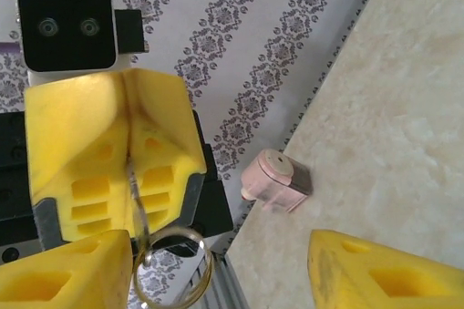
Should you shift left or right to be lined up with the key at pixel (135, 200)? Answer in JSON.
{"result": "left"}

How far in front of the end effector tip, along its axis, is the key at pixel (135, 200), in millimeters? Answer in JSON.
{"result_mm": 16}

